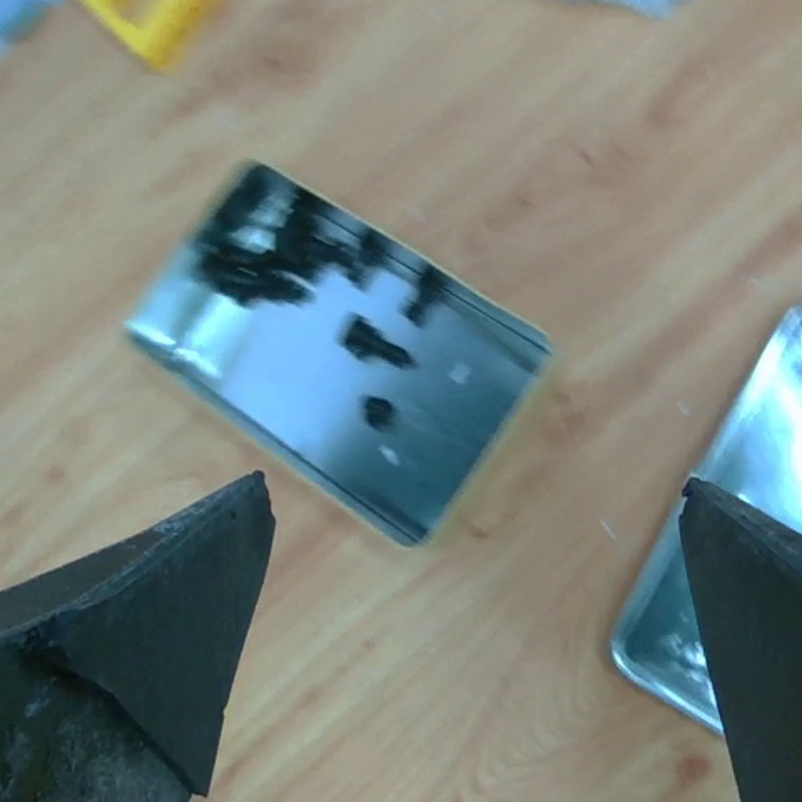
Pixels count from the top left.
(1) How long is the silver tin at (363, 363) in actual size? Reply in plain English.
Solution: Somewhere around 18.7 centimetres.
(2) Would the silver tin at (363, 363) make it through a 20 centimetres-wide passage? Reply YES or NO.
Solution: YES
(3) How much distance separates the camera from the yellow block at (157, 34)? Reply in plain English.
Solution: Somewhere near 43.0 centimetres.
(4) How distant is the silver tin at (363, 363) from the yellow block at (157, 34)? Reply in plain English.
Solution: Around 24.6 centimetres.
